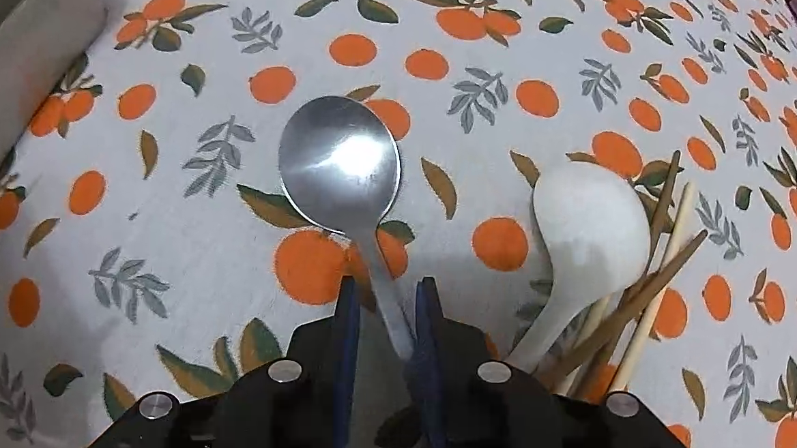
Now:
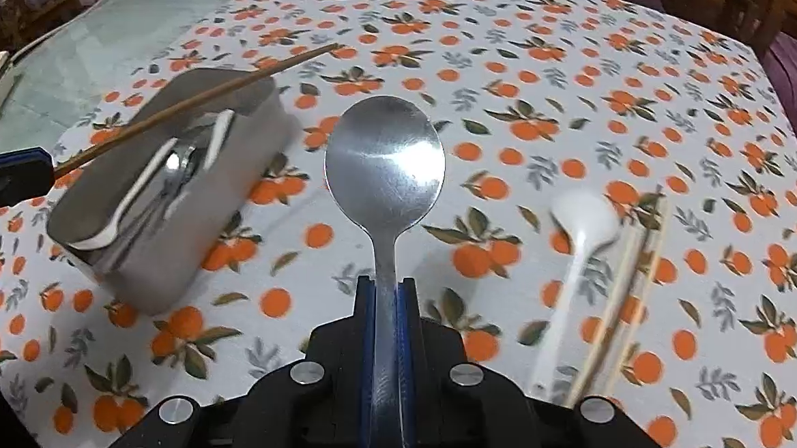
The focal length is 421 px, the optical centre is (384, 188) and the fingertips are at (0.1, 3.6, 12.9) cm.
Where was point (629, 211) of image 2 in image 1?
[627, 192]
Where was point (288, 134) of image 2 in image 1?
[100, 24]
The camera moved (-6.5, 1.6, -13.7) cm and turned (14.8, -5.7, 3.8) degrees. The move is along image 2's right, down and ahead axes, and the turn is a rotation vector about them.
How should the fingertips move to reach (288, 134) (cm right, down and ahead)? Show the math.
In image 1: (100, 24)
Lens distortion: too large to triangulate
Depth ≈ 35.5 cm
Right of the camera ≈ -8.3 cm
Down from the camera ≈ -4.6 cm
From the fingertips = (right, down, depth) - fingertips = (-8.3, -4.6, 35.5) - (0.1, 3.6, 12.9) = (-8.4, -8.2, 22.6) cm
Is that point where the fingertips would close? no
